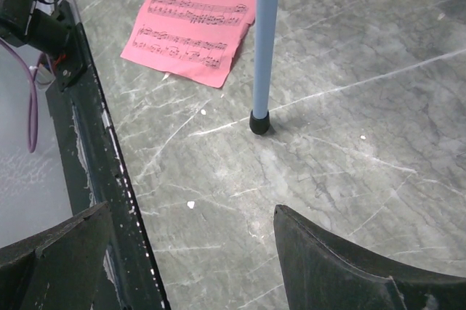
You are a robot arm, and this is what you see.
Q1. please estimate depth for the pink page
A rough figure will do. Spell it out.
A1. Forty centimetres

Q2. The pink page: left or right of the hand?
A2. Left

